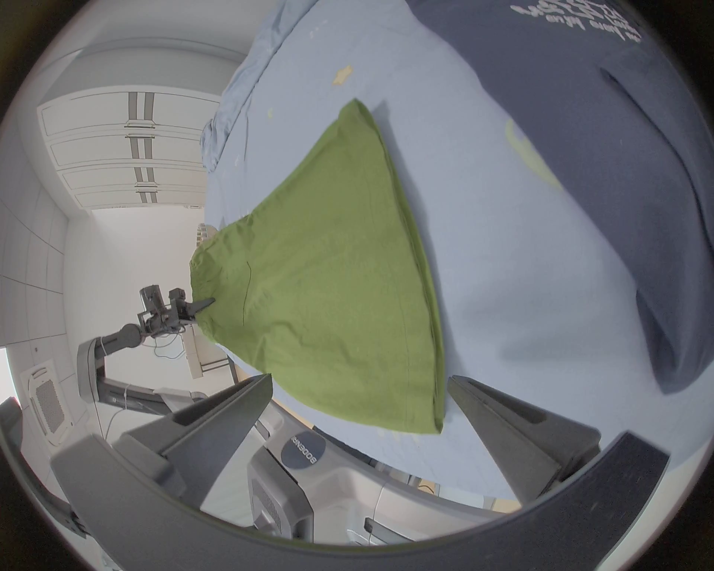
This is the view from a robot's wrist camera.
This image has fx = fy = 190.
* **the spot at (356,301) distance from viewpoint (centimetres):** 15.8
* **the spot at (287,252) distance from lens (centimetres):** 21.9
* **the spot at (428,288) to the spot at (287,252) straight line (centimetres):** 16.8
